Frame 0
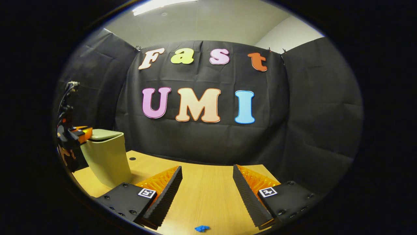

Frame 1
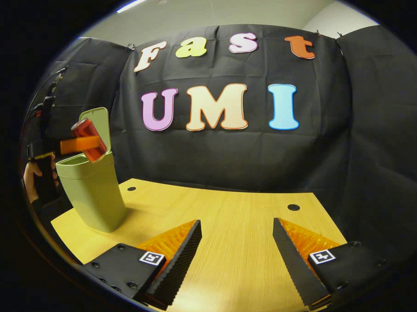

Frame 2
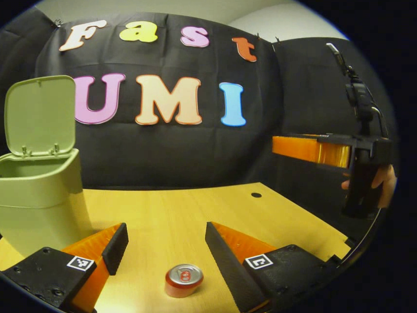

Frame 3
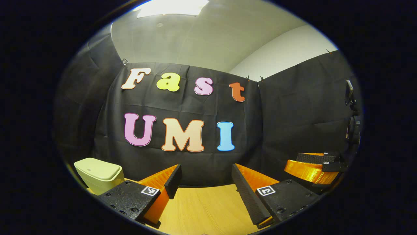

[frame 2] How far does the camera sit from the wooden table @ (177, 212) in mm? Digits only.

481

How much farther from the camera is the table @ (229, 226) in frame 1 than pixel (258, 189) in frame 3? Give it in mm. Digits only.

377

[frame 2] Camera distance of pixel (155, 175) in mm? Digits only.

773

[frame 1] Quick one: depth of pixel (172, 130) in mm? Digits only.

898

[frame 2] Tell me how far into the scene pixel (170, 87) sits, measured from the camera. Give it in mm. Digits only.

692

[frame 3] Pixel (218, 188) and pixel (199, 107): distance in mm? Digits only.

764

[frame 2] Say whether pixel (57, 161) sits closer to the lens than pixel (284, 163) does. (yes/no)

yes

